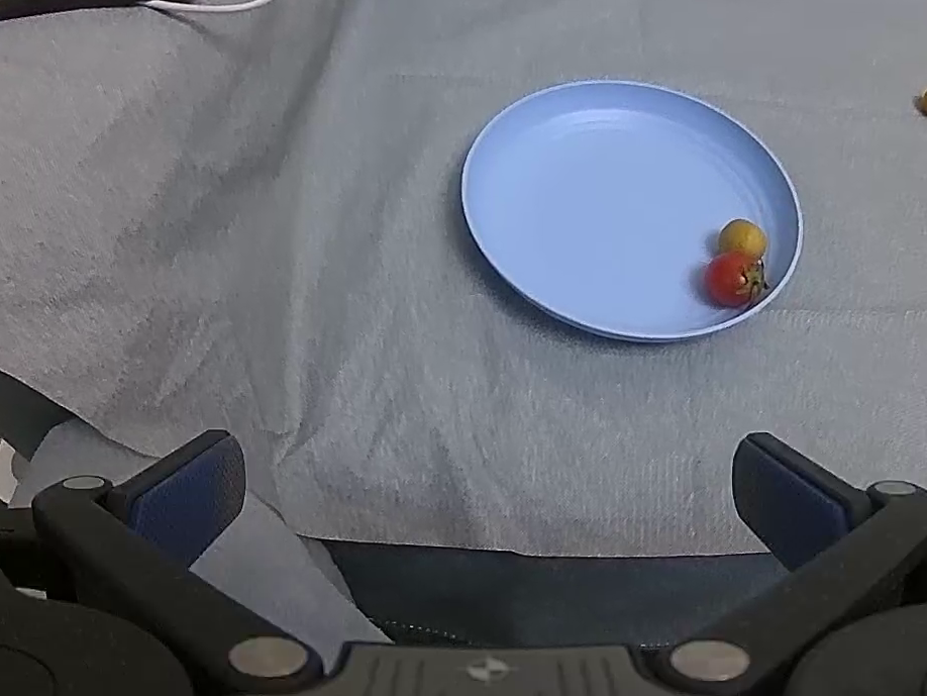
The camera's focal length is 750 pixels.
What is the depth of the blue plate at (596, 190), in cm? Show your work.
True size ≈ 19.4 cm
Opposite edges: (461, 187), (800, 235)
Size in pixels = √((800 - 461)² + (235 - 187)²) = 342 px
Depth = focal length · true size / size in pixels = 750 · 19.4 / 342 = 42.5 cm
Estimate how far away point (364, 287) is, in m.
0.399
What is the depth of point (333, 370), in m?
0.369
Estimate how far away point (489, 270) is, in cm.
40.3
